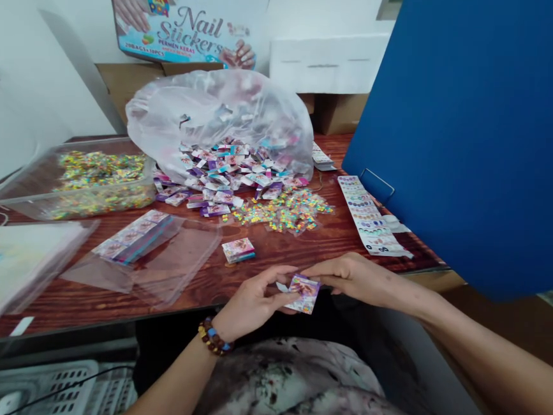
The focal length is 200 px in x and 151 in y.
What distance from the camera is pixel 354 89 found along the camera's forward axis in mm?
808

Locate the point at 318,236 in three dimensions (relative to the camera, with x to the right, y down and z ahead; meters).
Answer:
(0.099, 0.093, 0.503)

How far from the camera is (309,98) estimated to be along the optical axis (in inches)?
37.48

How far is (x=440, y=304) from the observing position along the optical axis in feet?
0.771

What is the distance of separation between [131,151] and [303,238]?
783 millimetres

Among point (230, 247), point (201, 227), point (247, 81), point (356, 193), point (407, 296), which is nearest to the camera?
point (407, 296)

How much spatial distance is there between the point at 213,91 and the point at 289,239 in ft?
2.397

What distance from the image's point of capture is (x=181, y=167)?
56.8cm

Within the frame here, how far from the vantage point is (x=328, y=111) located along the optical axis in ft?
3.335

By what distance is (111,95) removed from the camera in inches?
29.54

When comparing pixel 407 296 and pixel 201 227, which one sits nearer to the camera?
pixel 407 296

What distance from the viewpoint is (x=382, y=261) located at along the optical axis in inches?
17.98

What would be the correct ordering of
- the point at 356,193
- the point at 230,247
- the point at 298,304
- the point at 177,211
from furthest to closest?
1. the point at 356,193
2. the point at 177,211
3. the point at 230,247
4. the point at 298,304

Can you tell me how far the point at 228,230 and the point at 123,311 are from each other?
0.911ft

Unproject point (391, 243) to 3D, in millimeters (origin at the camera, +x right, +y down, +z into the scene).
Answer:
(242, 101, 460)

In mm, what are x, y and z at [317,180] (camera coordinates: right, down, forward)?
(140, -126, 715)

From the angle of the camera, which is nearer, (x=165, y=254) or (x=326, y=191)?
(x=165, y=254)

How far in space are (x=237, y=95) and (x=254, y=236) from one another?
65.3 centimetres

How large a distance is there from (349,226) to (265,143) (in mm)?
417

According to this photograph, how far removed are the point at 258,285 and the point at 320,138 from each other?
1092mm

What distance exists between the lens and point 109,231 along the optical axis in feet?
1.531

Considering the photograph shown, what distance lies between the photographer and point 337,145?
100.3 centimetres
